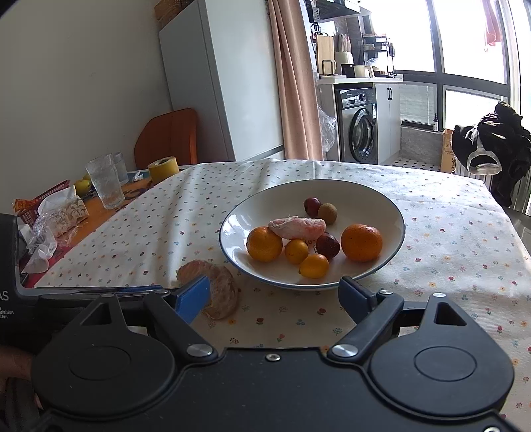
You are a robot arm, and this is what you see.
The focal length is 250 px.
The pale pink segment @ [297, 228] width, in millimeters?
23 millimeters.
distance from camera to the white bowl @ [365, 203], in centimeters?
30.6 centimeters.
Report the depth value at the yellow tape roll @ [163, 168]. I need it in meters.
0.580 meters.
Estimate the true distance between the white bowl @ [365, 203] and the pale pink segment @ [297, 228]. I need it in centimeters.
11.0 centimeters.
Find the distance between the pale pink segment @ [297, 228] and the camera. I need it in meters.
0.257 meters.
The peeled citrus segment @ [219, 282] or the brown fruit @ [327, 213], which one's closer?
The peeled citrus segment.
